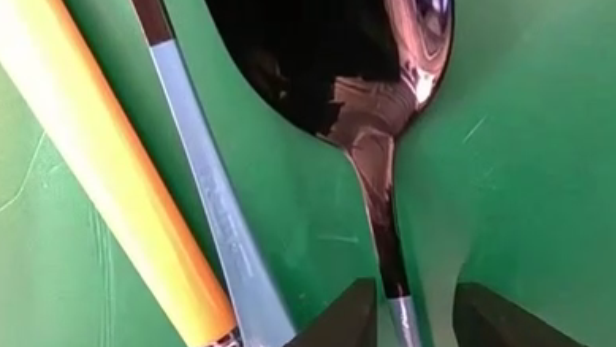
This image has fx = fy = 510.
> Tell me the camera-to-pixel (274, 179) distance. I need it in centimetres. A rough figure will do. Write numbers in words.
eleven centimetres
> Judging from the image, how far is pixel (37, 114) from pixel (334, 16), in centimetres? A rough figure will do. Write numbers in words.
seven centimetres
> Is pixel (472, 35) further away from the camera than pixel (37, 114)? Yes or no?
no
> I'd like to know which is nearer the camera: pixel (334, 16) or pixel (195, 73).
pixel (334, 16)
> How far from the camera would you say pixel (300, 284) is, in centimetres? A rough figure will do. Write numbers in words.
eleven centimetres
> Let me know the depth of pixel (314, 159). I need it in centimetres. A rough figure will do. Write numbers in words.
eleven centimetres
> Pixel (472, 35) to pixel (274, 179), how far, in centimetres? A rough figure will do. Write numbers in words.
five centimetres
